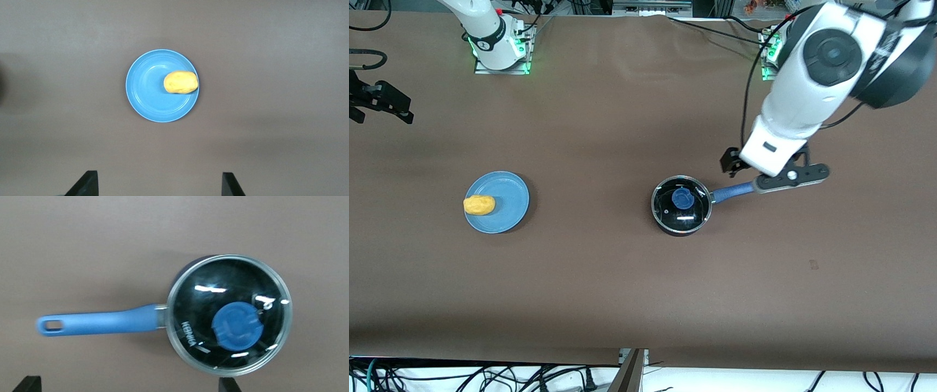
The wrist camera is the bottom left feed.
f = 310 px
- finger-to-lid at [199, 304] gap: 26 centimetres
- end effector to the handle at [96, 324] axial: 25 centimetres
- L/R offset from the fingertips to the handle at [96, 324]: left 6 centimetres
